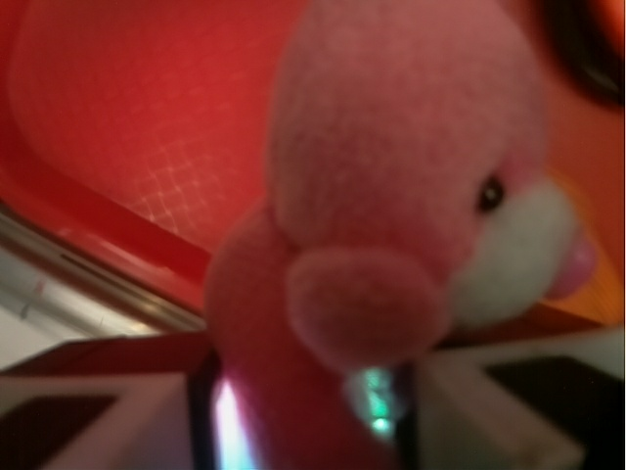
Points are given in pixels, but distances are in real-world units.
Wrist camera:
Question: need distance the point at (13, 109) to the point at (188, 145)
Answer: About 83 mm

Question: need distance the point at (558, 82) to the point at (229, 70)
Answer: About 123 mm

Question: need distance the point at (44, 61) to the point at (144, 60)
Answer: About 46 mm

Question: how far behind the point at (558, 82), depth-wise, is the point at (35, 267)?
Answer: About 24 mm

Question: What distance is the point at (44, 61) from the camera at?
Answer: About 121 mm

